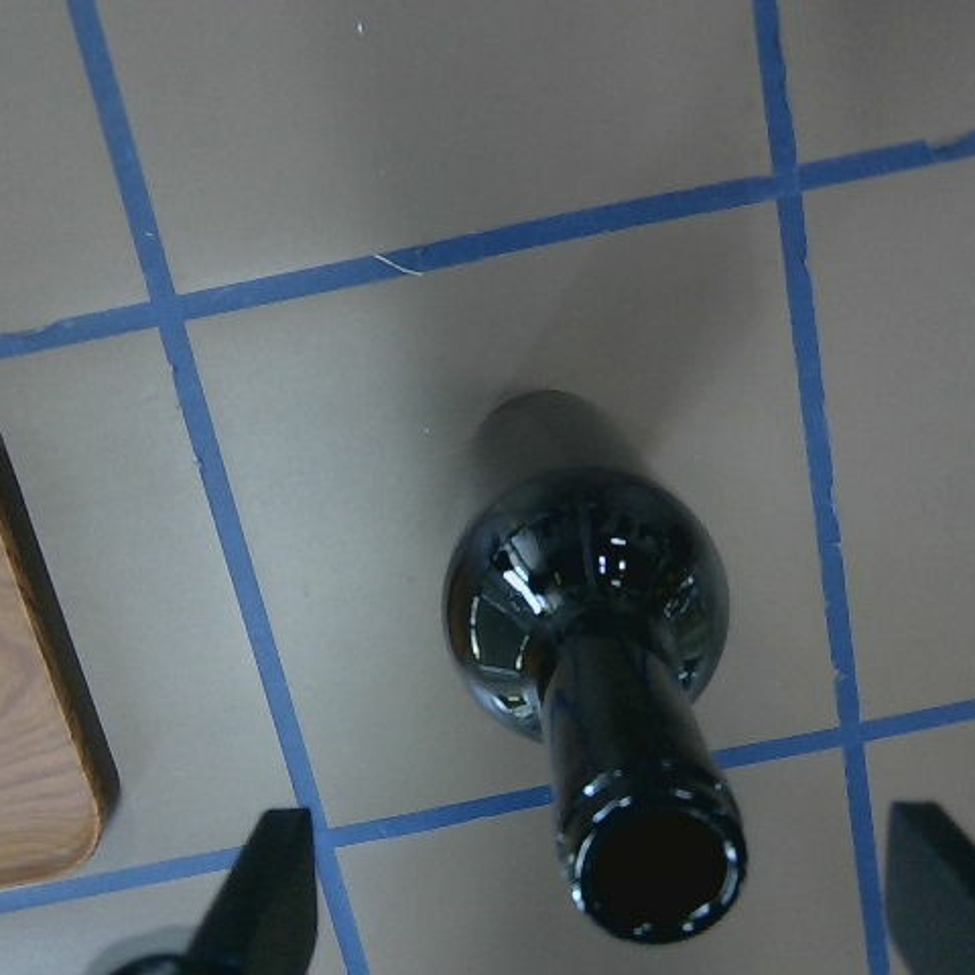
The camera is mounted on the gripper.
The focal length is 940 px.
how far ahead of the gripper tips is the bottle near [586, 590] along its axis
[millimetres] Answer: 55 millimeters.
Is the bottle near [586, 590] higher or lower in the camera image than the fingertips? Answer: Higher.
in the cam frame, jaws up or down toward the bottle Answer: Up.
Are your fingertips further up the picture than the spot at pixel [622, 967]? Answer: Yes.
